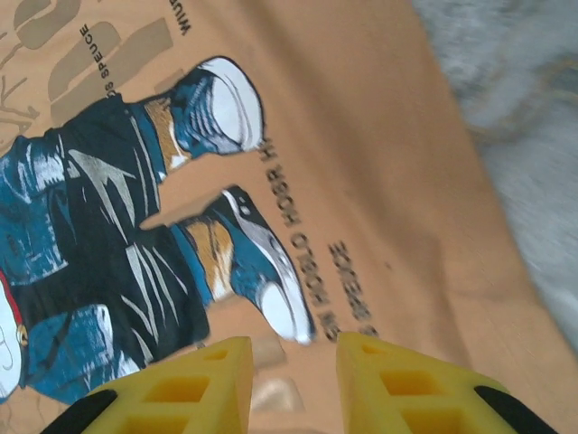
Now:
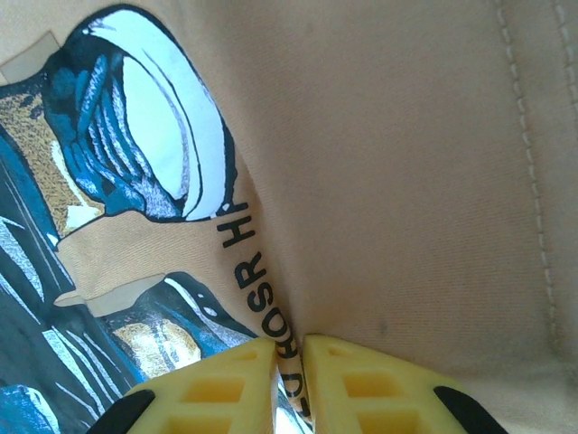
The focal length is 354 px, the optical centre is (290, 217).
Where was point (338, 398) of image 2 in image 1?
on the gripper
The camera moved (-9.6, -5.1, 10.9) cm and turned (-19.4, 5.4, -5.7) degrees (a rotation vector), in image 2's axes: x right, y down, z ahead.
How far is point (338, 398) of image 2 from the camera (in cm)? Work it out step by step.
Match in image 1: it moves with the camera, so can't triangulate
Depth ≈ 6.1 cm
